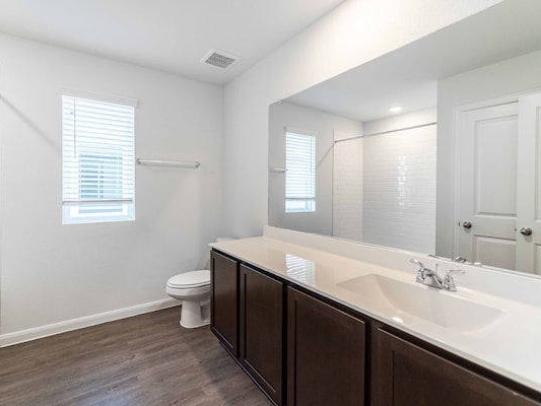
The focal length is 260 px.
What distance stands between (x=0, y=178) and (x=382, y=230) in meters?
2.95

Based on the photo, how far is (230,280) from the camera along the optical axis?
6.22 feet

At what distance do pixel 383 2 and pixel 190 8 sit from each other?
4.14ft

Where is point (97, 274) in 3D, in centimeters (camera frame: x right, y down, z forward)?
(-170, 70, 244)

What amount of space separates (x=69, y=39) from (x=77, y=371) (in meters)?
2.65

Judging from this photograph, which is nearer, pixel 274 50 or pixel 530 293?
pixel 530 293

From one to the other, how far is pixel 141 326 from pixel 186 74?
265 centimetres

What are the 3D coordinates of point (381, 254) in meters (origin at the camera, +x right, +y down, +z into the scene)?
(0.65, 0.31, 1.62)

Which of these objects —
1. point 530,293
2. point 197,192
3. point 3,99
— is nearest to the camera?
point 530,293

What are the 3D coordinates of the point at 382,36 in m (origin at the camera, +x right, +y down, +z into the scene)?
(0.64, -0.97, 1.59)

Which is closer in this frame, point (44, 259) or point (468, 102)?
point (468, 102)

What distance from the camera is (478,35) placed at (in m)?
1.29

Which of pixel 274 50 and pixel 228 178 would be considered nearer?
pixel 274 50

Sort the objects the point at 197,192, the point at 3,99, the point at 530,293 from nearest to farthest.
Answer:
the point at 530,293 → the point at 3,99 → the point at 197,192

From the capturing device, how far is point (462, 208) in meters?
1.41

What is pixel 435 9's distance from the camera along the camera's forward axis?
1.37 m

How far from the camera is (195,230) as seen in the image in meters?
3.04

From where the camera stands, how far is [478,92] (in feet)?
4.39

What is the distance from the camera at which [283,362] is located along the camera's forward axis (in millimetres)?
1434

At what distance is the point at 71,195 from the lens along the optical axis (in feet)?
7.55

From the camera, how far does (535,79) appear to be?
1.19 meters

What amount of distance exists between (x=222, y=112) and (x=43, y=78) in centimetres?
175

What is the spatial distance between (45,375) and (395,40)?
10.3 feet
